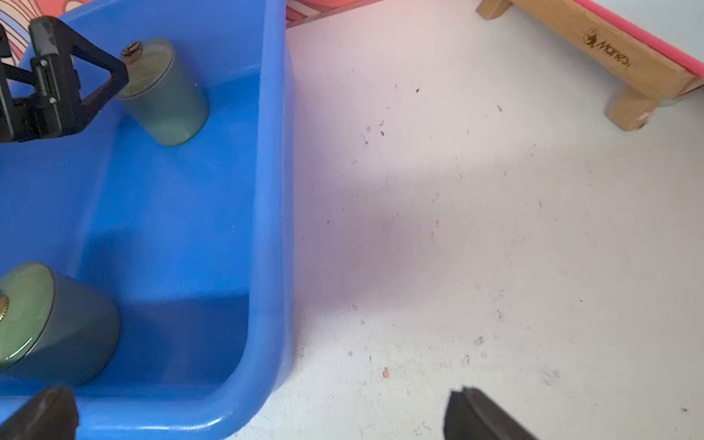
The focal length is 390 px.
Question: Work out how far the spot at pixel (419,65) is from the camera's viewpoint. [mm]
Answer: 405 mm

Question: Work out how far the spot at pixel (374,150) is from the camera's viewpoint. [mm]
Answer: 368 mm

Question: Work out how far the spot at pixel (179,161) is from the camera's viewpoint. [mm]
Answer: 409 mm

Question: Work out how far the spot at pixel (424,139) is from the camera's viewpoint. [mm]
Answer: 364 mm

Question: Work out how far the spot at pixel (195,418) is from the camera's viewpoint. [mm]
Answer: 168 mm

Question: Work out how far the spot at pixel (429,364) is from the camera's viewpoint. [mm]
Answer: 284 mm

